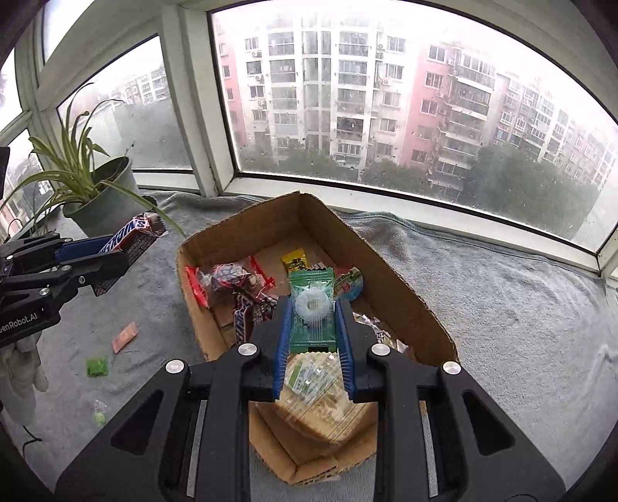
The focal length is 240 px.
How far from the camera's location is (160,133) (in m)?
0.36

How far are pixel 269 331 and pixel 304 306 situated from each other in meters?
0.04

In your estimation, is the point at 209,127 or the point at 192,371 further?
the point at 209,127

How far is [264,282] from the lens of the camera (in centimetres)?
25.4

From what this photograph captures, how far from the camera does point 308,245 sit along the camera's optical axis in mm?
303

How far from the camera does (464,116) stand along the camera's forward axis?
223 millimetres

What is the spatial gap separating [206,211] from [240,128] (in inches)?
5.70

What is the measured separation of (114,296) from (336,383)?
32.3 cm

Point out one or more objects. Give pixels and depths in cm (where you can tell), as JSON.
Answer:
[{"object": "grey blanket", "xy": [502, 309], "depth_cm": 22.8}, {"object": "green ring-candy packet", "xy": [312, 309]}, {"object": "cracker pack", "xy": [313, 390], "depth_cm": 15.5}, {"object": "cardboard box", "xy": [406, 294], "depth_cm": 19.6}]

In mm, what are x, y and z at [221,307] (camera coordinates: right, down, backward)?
(-97, 69, -242)

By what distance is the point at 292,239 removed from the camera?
1.018 ft

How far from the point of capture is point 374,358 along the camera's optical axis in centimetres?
7.4

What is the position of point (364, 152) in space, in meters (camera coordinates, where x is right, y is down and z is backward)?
(0.076, -0.128, -0.310)

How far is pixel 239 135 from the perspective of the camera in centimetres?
33.4

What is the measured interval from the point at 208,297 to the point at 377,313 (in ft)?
0.57

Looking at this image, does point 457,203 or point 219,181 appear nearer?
point 457,203

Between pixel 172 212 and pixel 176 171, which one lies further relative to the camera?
pixel 176 171

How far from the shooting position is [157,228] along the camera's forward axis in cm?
14.9
